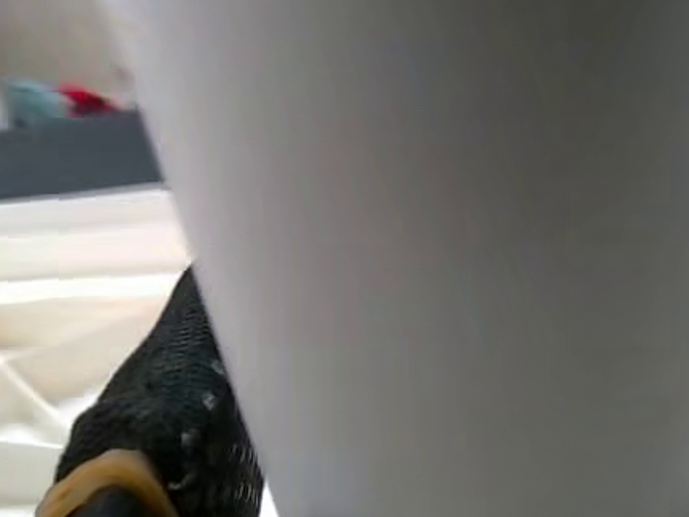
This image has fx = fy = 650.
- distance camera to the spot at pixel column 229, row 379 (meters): 0.07
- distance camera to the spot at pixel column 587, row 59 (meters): 0.04
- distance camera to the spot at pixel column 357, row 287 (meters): 0.05
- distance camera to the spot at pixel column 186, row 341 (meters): 0.07
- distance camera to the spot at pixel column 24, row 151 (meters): 0.81
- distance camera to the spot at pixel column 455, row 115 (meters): 0.05
